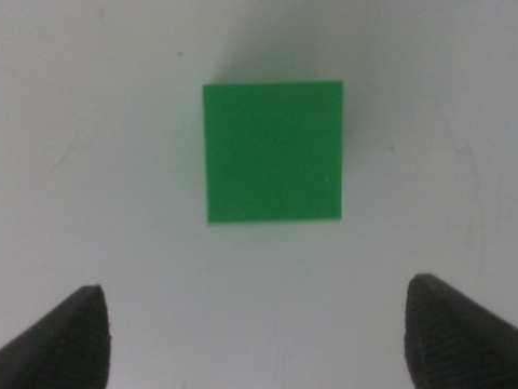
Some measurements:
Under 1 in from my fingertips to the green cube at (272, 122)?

nope

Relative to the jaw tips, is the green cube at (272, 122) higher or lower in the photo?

higher

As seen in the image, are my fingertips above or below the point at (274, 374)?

above

